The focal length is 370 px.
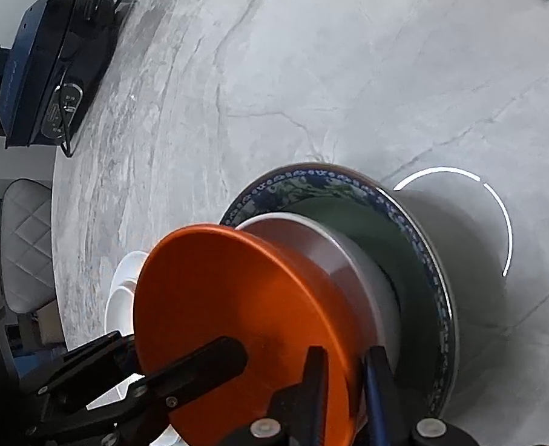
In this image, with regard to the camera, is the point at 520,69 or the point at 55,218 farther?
the point at 55,218

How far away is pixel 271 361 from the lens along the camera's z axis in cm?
17.3

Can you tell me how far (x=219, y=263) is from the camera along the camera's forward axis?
6.47 inches

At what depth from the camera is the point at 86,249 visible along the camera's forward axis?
553mm

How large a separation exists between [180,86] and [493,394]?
1.183ft

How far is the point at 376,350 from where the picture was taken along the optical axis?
0.358 feet

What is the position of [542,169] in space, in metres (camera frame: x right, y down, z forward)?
(0.114, -0.027, 0.129)

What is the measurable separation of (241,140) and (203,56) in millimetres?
119

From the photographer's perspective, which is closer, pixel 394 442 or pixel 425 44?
pixel 394 442

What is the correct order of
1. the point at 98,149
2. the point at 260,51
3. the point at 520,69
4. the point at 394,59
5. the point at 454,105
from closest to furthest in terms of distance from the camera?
the point at 520,69
the point at 454,105
the point at 394,59
the point at 260,51
the point at 98,149

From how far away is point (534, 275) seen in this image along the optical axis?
13.0cm

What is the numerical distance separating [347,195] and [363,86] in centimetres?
8.8

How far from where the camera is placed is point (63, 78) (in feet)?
1.652

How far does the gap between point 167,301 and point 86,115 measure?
59.3 centimetres

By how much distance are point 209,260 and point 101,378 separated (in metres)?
0.087

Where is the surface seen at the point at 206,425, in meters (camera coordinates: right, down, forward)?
(-0.037, 0.097, 0.161)

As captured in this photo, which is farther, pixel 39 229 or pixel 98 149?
pixel 39 229

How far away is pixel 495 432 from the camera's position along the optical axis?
13.4cm

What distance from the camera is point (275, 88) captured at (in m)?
0.249

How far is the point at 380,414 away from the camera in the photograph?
0.260 feet

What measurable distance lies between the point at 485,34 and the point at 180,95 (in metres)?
0.282

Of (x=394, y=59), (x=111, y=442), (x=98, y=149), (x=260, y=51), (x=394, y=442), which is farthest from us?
(x=98, y=149)

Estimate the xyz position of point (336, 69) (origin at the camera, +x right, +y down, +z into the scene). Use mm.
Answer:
(35, -95, 212)
